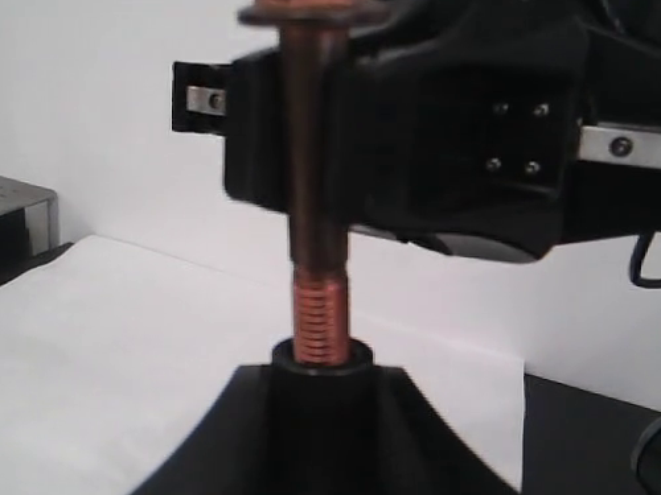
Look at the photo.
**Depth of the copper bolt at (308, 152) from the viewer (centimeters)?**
9.4 centimeters, roughly.

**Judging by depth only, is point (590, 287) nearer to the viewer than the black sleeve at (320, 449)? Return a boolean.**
false

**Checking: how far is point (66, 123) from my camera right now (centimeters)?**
It's about 81.2 centimeters away.

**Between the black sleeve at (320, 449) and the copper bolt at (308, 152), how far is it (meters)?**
Estimated: 0.047 meters.

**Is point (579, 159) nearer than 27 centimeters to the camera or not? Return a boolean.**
true

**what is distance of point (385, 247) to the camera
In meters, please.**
0.779 meters or so.

